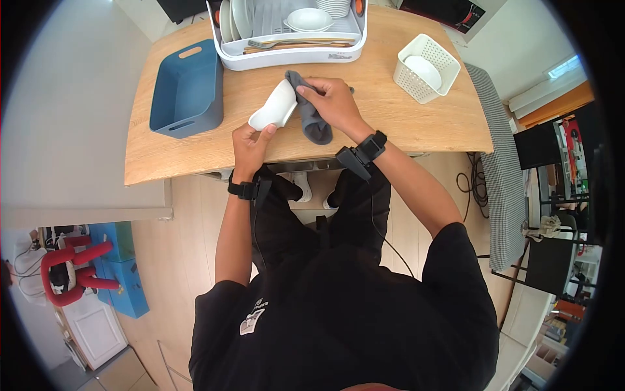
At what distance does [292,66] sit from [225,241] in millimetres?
455

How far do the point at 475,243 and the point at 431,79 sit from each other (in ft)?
4.983

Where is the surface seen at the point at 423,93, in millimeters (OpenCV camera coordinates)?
(305, -255, 386)

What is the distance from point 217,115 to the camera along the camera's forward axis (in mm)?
417

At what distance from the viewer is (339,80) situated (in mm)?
300

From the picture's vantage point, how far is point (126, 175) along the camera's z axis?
1.401 feet

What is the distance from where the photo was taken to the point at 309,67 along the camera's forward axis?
1.468ft

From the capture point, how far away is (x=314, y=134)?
1.276 ft

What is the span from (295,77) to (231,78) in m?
0.236

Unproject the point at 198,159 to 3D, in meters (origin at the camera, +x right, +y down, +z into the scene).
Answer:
(-0.250, -0.086, 0.434)

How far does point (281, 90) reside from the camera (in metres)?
0.303

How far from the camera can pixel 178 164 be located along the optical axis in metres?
0.434

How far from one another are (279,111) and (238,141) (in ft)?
0.322

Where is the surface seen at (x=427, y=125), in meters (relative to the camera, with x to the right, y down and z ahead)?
(0.328, -0.184, 0.426)

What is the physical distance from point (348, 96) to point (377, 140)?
0.094 meters

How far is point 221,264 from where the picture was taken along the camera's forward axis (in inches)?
14.57

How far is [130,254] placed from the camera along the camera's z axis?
1.101 m
